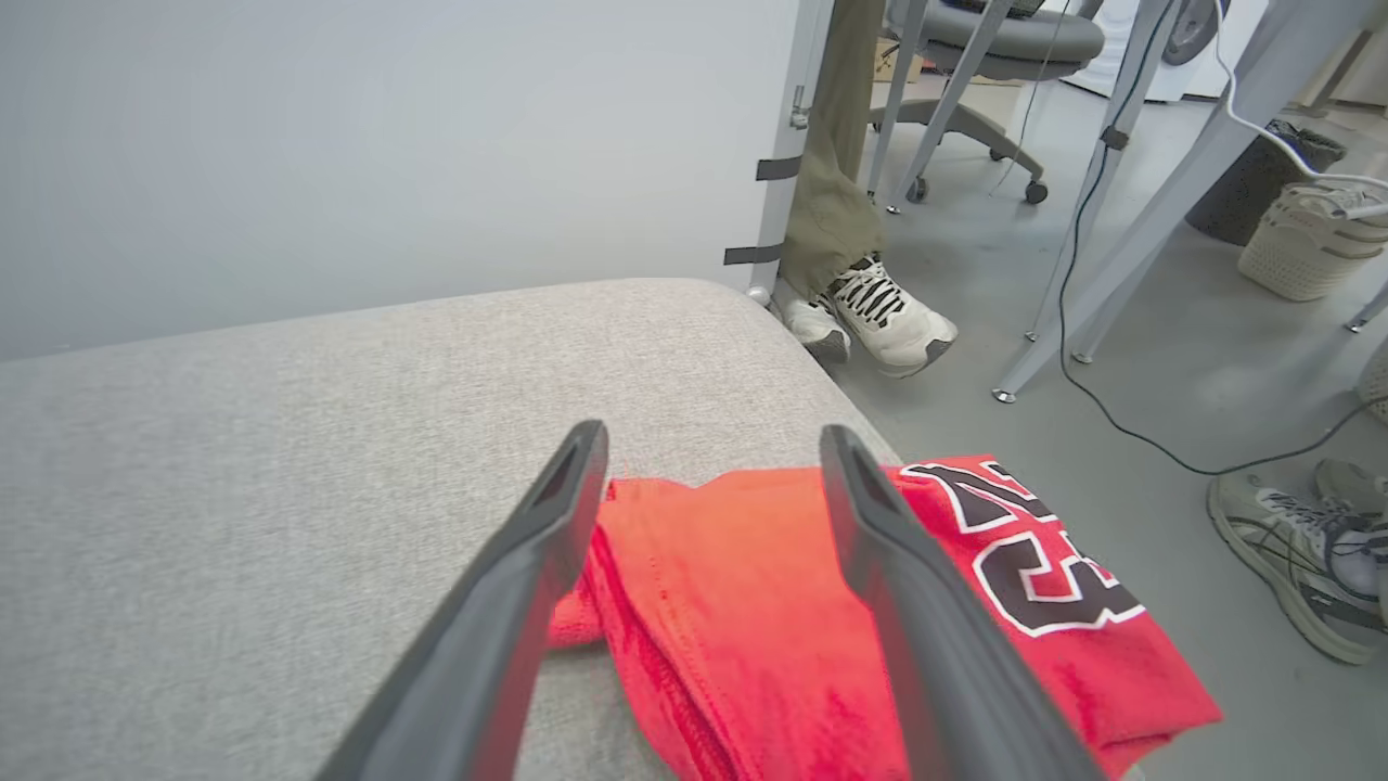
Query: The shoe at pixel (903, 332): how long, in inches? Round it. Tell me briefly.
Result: The physical length of the shoe at pixel (903, 332) comes to roughly 8 inches.
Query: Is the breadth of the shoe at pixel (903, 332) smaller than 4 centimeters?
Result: Nope
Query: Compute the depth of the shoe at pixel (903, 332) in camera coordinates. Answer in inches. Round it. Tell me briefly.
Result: The camera sees the shoe at pixel (903, 332) at a depth of 33 inches.
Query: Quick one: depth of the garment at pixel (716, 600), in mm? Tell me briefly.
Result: From the lens, the garment at pixel (716, 600) is about 179 millimeters away.
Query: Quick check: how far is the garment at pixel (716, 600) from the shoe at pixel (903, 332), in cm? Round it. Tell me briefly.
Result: The distance from the garment at pixel (716, 600) to the shoe at pixel (903, 332) is 76 centimeters.
